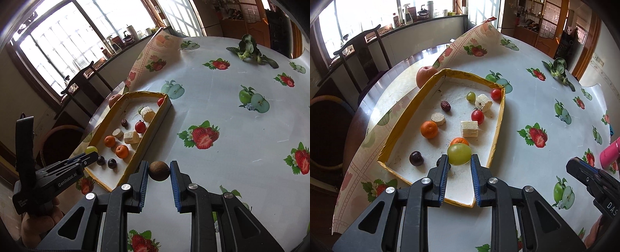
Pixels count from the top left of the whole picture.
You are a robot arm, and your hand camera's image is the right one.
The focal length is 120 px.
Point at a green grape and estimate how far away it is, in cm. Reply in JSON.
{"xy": [459, 154], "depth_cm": 12.1}
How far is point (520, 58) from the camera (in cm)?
38.1
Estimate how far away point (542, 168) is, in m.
0.202
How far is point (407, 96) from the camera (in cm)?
30.2
